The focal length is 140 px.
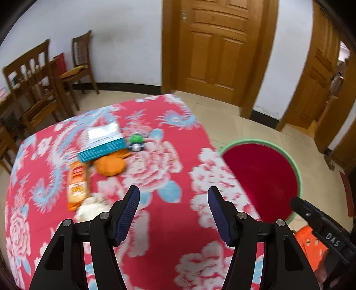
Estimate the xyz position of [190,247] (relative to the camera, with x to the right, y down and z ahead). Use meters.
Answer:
(0.021, 0.127, 0.152)

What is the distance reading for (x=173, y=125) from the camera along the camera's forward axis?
30.5 cm

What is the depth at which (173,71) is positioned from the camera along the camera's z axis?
1.29m

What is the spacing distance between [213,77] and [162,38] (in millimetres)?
682

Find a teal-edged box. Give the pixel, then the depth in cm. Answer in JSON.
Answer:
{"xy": [101, 142], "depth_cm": 21.4}

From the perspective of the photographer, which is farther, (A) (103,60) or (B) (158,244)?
(A) (103,60)

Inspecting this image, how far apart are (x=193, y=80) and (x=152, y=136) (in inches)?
54.74

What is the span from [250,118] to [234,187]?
1334mm

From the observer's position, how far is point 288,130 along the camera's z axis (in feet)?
4.11

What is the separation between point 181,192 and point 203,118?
3.692ft

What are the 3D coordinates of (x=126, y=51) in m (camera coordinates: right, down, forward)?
(-0.534, -1.111, 1.133)

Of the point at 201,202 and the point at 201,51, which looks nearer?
the point at 201,202

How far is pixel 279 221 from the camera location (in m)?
0.06

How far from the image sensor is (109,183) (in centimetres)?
20.7

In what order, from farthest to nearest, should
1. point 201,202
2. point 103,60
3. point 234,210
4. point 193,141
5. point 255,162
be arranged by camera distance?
1. point 103,60
2. point 255,162
3. point 193,141
4. point 201,202
5. point 234,210

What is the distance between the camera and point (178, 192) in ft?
0.67

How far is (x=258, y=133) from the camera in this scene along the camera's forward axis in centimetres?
116.2

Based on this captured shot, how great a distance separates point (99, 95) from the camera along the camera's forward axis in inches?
60.39
